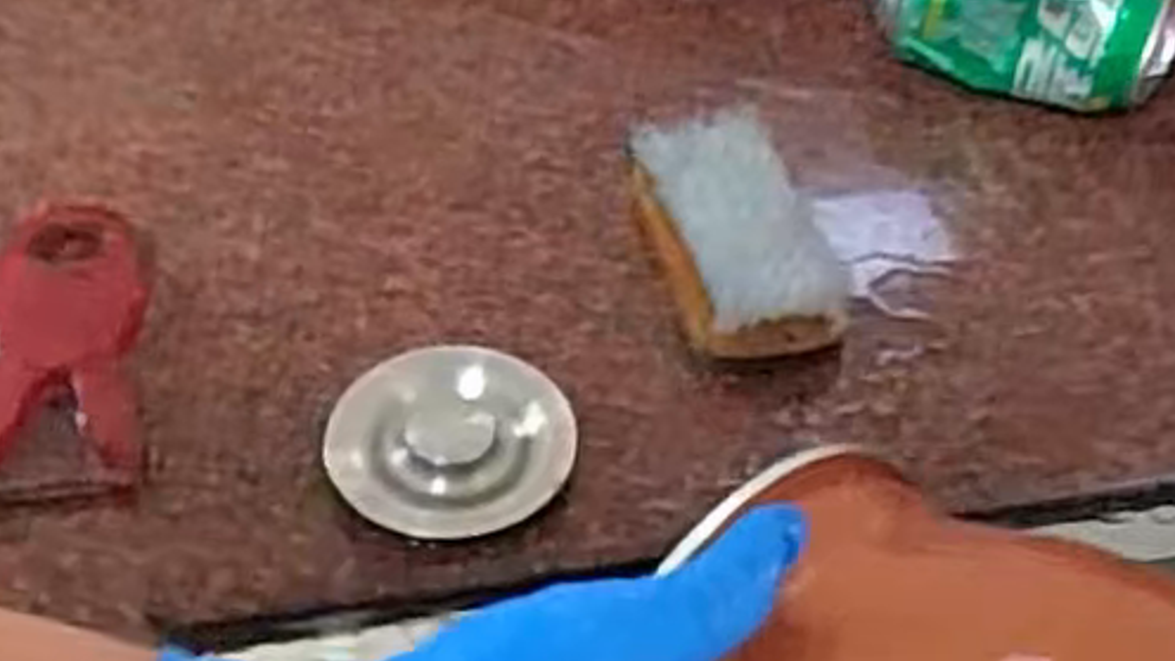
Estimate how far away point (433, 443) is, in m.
0.558
